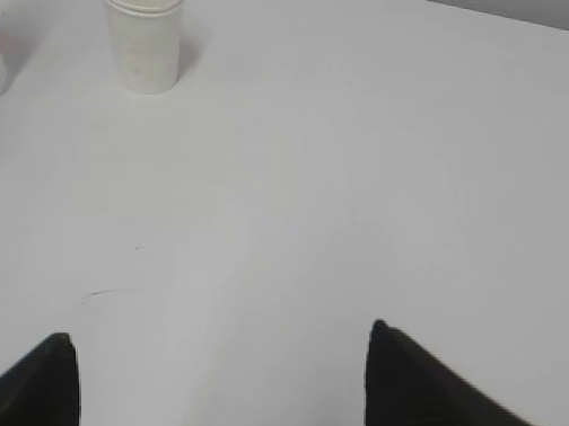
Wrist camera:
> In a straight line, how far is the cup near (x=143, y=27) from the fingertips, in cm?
Looks like 40.3 centimetres.
